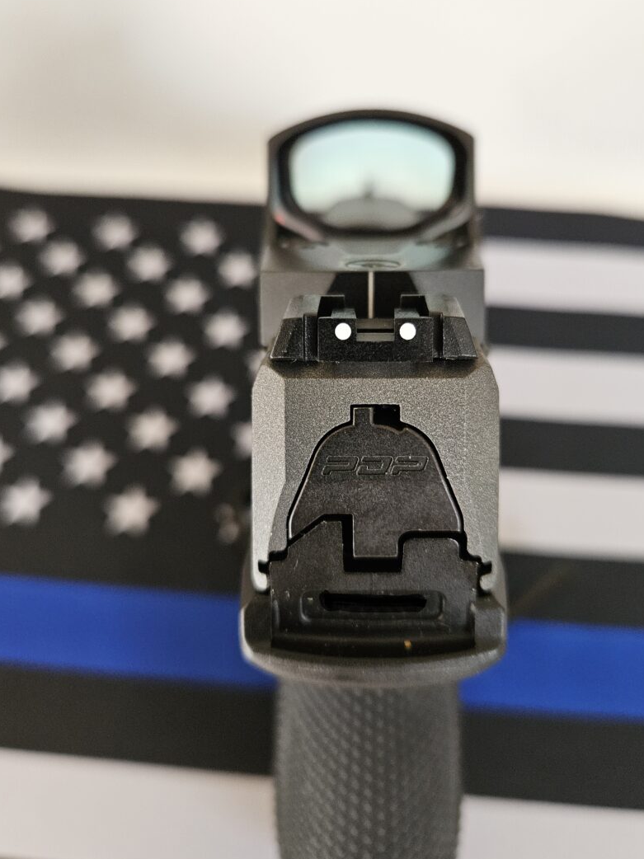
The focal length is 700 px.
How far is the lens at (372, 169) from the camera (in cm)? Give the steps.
Edges: (288, 174), (455, 174)
True size: about 2.5 cm
Size in pixels = 455 - 288 = 167 px
Distance from the camera = focal length * true size / size in pixels = 700 * 2.5 / 167 = 10.5 cm
